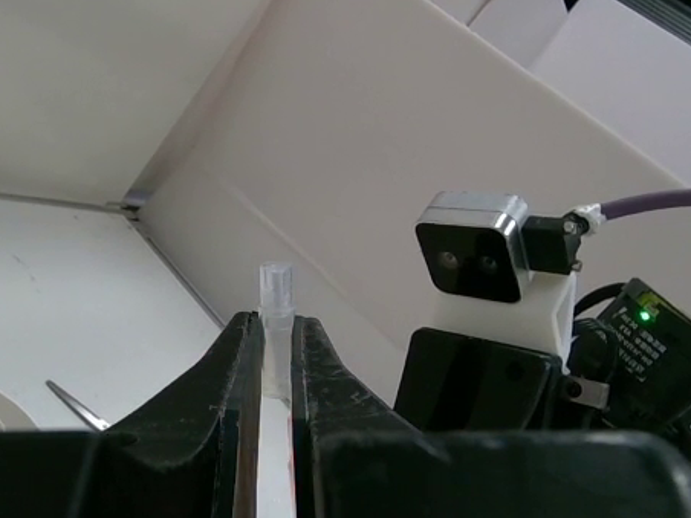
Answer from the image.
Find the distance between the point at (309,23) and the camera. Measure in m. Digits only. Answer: 0.894
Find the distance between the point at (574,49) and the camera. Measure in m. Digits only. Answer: 1.807
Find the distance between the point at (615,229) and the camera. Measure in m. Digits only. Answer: 0.767
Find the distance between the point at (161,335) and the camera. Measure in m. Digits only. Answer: 0.747
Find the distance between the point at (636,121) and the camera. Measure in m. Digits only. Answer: 1.718
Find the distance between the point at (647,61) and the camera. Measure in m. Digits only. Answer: 1.728
